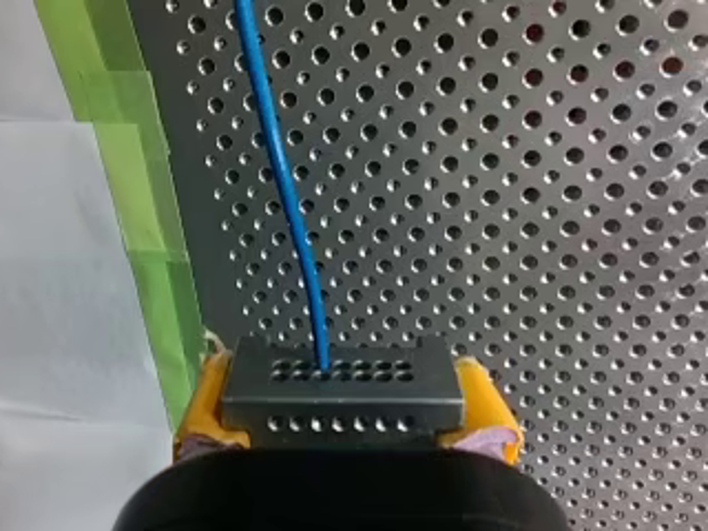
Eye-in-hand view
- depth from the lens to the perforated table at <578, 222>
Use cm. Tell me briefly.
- Looks like 35.5 centimetres.
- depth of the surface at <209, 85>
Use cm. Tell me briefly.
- Looks like 34.7 centimetres.
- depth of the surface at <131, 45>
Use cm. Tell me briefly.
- Looks like 34.4 centimetres.
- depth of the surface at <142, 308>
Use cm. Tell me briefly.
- Looks like 43.4 centimetres.
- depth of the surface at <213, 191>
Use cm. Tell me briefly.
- Looks like 38.0 centimetres.
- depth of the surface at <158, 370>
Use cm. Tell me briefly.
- Looks like 46.1 centimetres.
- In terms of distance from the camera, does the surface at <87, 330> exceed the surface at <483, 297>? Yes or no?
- yes
